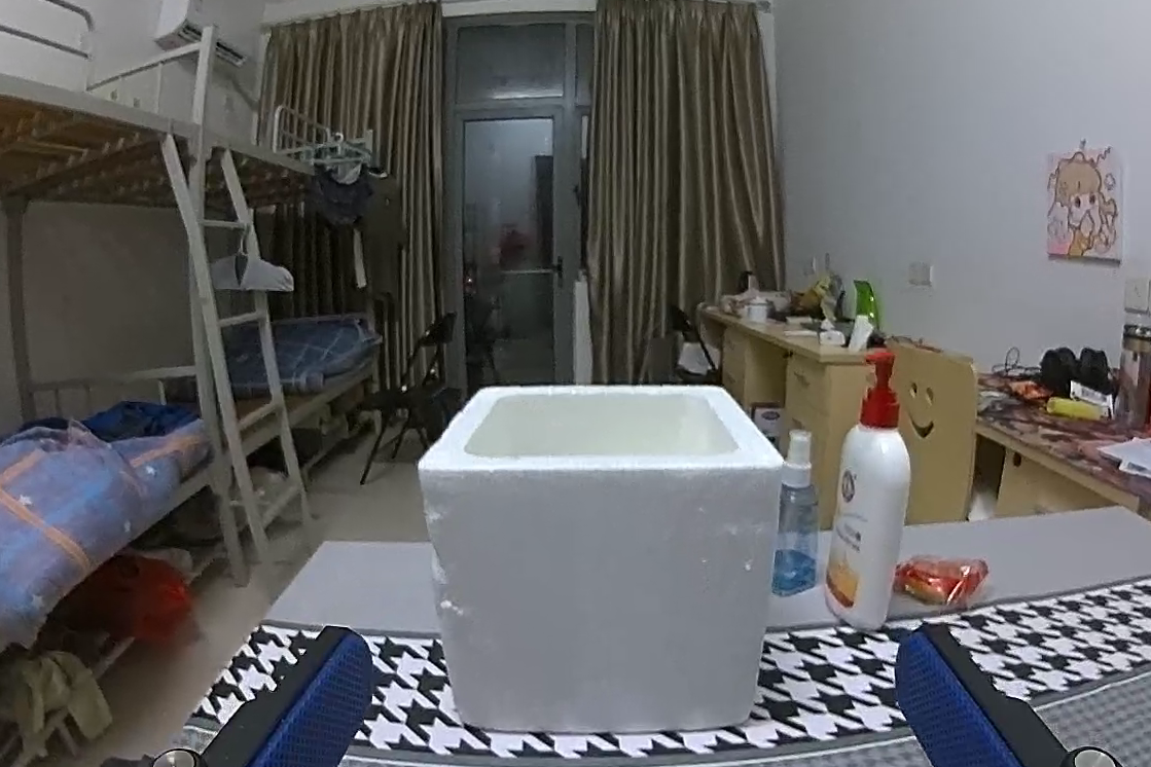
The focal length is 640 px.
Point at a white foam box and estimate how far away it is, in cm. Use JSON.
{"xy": [602, 530], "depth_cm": 29.1}
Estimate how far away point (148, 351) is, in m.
2.40
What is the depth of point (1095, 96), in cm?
113.3
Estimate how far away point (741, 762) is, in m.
0.31
